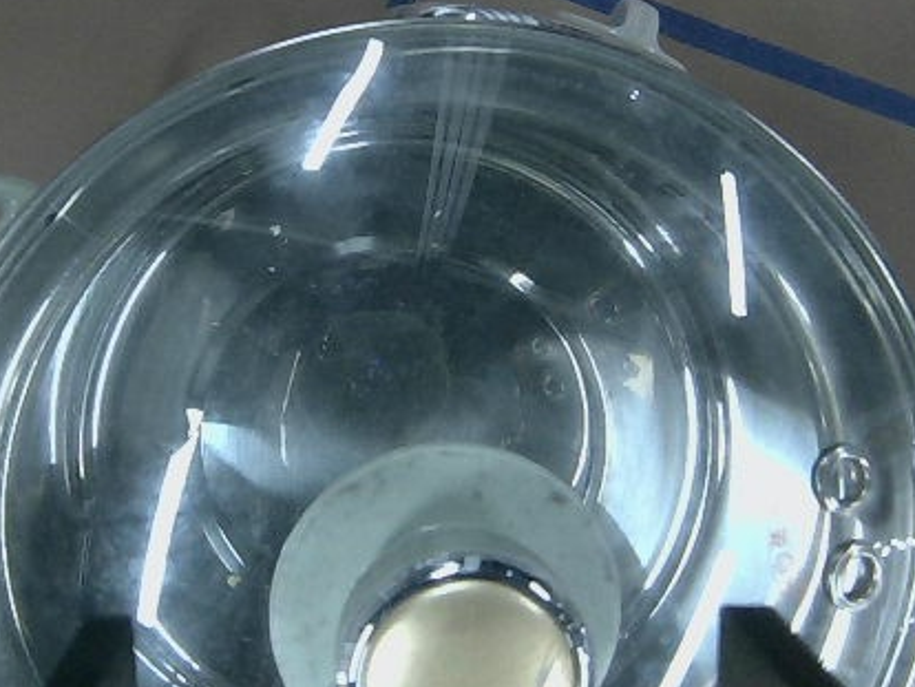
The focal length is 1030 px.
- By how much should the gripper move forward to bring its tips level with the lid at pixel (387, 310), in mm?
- Approximately 127 millimetres.
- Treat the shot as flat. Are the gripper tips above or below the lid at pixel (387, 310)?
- Below.
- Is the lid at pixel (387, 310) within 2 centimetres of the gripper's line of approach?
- no
